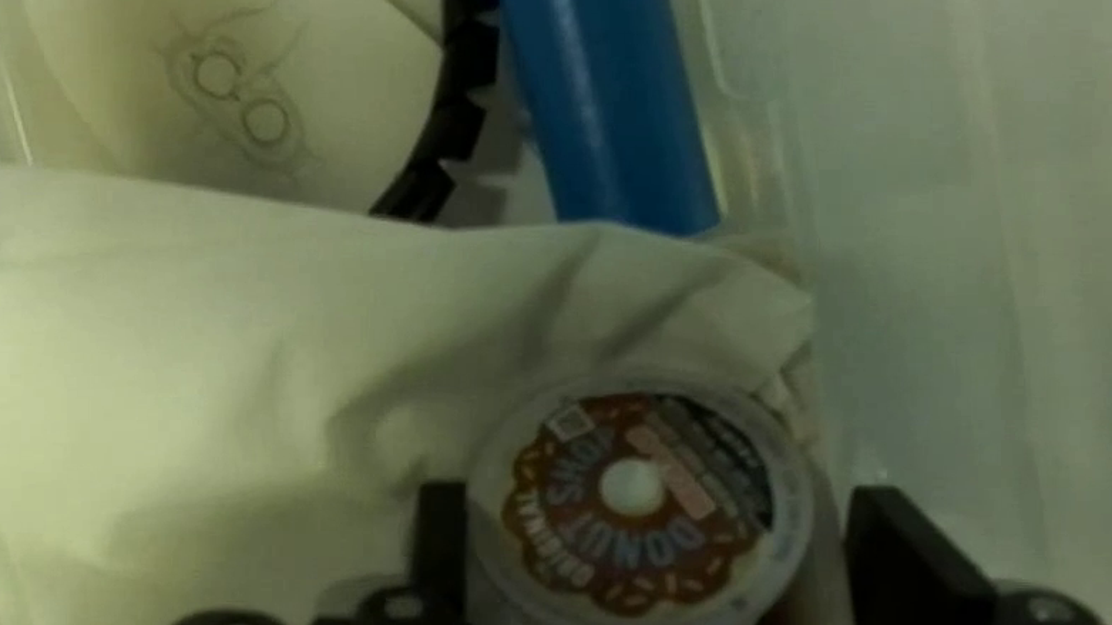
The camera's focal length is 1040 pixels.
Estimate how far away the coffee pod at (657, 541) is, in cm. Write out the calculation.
True size ≈ 4.7 cm
Edges: (499, 426), (761, 617)
Apparent size = √((761 − 499)² + (617 − 426)²) = 324 px
Distance from the camera = focal length × true size ÷ apparent size = 1040 × 4.7 ÷ 324 = 15.1 cm
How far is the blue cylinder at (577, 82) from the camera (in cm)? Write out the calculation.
True size ≈ 3.0 cm
Edges: (518, 97), (682, 58)
Apparent size = √((682 − 518)² + (97 − 58)²) = 169 px
Distance from the camera = focal length × true size ÷ apparent size = 1040 × 3.0 ÷ 169 = 18.5 cm
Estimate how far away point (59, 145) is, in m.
0.202
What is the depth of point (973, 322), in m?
0.216
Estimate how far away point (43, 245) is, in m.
0.138
